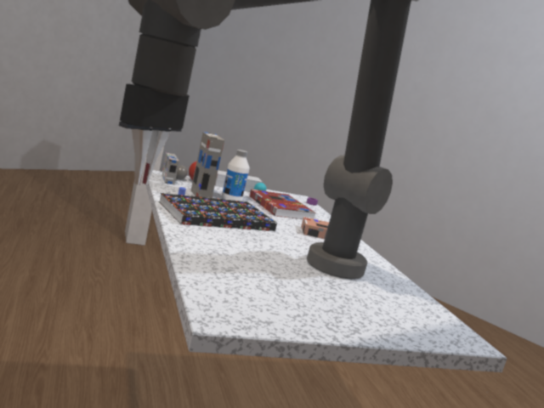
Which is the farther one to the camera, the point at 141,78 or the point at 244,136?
the point at 244,136

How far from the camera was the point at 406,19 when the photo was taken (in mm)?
1039

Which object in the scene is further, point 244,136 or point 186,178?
point 244,136

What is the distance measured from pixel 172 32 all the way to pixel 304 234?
809 mm

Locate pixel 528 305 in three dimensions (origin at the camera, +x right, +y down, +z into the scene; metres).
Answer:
(1.612, 0.639, 3.515)

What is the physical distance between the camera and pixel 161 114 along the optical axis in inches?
28.51

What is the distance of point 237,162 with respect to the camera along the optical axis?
61.44 inches

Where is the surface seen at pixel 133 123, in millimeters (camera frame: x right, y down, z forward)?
(-173, -100, 695)

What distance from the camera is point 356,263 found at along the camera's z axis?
1.157 m

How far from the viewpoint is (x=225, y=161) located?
201.36 inches

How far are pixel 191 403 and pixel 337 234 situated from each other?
3.949 feet

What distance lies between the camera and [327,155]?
14.498ft

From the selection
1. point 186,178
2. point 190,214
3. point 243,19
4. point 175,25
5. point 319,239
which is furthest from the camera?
point 243,19

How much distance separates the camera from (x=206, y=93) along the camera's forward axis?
5.239m

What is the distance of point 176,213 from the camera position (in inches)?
50.58

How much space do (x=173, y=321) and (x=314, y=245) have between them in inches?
63.29

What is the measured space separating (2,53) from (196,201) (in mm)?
3552
